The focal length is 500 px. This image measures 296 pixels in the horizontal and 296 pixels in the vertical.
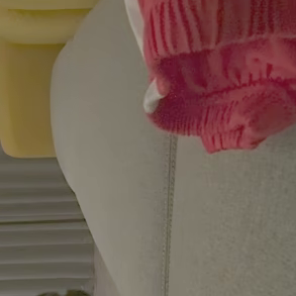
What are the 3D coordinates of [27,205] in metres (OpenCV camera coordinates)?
(-0.929, 0.427, 3.818)

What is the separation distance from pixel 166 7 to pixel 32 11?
156.9 cm

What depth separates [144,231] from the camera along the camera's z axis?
25.31 inches

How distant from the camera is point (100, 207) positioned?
88.8 cm

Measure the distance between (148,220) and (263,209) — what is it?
391mm

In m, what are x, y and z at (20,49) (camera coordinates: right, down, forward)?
(-0.681, -0.524, 2.759)

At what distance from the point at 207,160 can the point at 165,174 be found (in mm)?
278

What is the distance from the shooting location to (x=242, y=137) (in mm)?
209

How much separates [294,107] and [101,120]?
715 millimetres

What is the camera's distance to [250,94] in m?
0.200

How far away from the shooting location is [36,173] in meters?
3.804

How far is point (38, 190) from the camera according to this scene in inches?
150.43

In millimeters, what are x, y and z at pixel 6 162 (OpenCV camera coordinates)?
(-1064, 88, 3743)

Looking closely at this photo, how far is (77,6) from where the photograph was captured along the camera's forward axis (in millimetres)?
1528

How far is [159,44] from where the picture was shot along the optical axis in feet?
0.503

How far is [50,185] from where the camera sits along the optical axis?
383.5 centimetres
